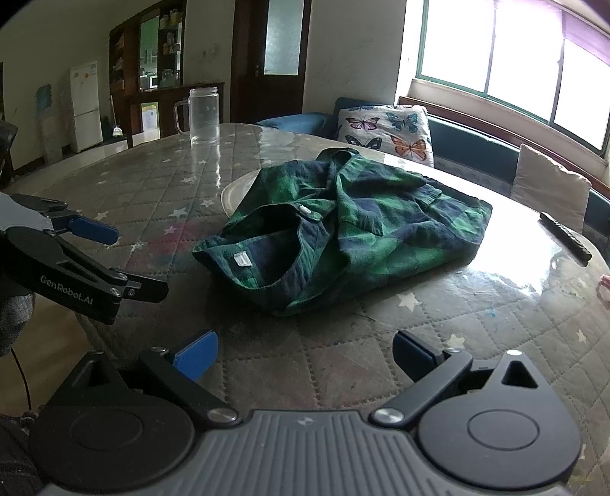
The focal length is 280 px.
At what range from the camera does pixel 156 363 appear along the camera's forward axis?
0.076m

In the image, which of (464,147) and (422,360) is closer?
(422,360)

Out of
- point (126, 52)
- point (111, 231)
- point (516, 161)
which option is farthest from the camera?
point (126, 52)

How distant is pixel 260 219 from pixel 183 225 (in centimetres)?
12.5

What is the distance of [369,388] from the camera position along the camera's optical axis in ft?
0.560

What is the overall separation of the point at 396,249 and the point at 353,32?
7.365ft

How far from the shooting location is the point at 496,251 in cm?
34.0

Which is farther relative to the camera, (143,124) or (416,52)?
(143,124)

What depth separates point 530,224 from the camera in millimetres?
447

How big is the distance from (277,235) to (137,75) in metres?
5.169

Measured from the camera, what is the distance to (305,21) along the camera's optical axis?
5.605ft

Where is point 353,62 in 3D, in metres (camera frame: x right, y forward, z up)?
(0.378, 1.760, 1.563)

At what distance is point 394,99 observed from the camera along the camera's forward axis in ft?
5.861

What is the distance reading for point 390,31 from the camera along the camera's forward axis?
1.483m

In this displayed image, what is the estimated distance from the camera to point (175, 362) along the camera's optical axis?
8.5 centimetres

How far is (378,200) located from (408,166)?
13.74 inches

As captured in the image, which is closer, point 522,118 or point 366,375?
point 366,375

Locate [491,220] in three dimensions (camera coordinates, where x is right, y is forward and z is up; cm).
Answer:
(33.5, 42.6, 8.1)

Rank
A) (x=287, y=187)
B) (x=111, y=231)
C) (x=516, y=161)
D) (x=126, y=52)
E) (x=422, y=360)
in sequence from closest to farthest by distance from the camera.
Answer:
(x=422, y=360) < (x=111, y=231) < (x=287, y=187) < (x=516, y=161) < (x=126, y=52)

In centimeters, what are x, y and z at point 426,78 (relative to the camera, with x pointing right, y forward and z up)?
(115.3, 208.5, 176.8)

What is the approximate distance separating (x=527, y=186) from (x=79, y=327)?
2.042 meters

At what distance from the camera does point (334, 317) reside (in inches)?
8.63

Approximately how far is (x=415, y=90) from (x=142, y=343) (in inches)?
108.96
